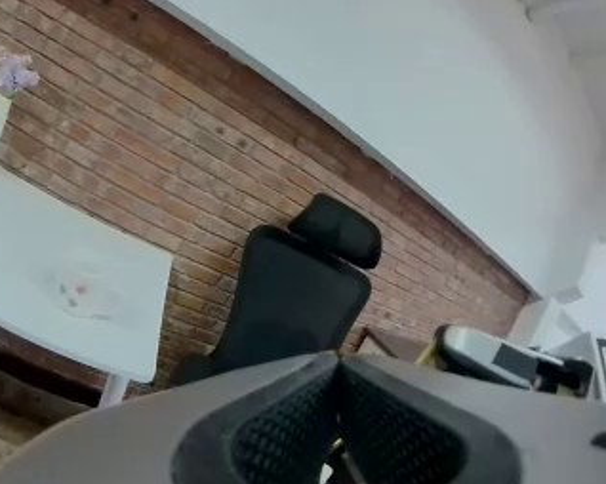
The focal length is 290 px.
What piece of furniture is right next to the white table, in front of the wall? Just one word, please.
Chair
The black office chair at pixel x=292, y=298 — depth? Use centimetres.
104.3 centimetres
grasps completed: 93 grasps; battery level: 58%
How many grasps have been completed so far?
So far, 93 grasps have been completed.
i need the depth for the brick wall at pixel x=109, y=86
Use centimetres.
77.2 centimetres
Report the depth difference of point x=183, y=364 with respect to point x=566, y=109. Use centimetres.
-79.4 centimetres
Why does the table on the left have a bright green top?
Its top is actually white.
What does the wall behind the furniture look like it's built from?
It seems to be made of reddish-brown bricks.
